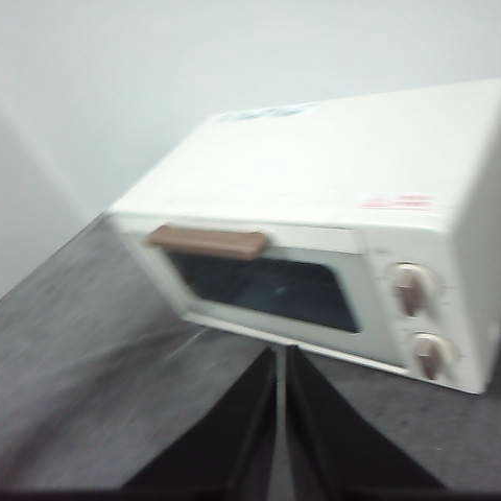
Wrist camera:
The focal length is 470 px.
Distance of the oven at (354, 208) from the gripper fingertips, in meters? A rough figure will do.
approximately 0.23m
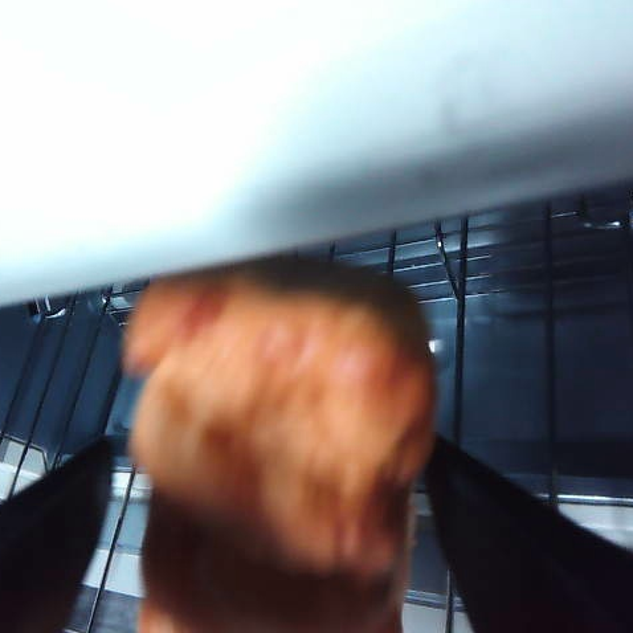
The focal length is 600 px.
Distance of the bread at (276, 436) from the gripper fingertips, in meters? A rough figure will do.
approximately 0.03m
